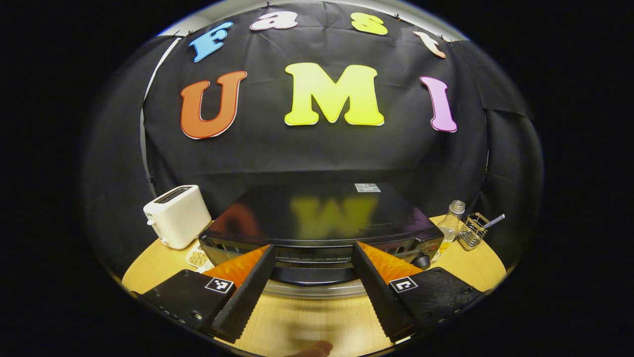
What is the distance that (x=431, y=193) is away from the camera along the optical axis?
0.586m

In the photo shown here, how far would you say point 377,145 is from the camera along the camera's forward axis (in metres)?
0.513

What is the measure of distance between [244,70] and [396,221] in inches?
27.67

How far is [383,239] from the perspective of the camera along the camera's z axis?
154 millimetres

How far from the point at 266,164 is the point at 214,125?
27.4 cm

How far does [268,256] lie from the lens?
0.119 m

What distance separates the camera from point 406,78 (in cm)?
43.8

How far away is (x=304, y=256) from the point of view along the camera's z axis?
0.151m

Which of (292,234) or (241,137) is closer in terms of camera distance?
(292,234)

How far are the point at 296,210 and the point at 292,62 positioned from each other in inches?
23.41

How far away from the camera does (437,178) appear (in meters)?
0.563

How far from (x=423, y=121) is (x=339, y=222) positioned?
23.64 inches

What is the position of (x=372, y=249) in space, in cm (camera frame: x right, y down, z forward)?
(5.1, 6.8, 12.2)

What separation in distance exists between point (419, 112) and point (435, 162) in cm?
25.2

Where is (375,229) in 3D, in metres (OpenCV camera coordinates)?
(0.073, 0.065, 0.174)

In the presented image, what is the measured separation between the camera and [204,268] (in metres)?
0.247

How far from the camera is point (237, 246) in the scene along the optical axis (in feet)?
0.504

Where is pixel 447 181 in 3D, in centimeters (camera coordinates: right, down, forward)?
(64.0, -0.2, 57.2)

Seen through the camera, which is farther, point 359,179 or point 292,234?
point 359,179

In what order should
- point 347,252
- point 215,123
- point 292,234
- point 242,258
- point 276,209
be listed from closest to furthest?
point 242,258 → point 347,252 → point 292,234 → point 276,209 → point 215,123

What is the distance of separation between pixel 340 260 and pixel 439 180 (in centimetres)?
69.4

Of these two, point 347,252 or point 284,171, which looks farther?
point 284,171

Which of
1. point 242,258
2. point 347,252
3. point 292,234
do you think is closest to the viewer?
point 242,258
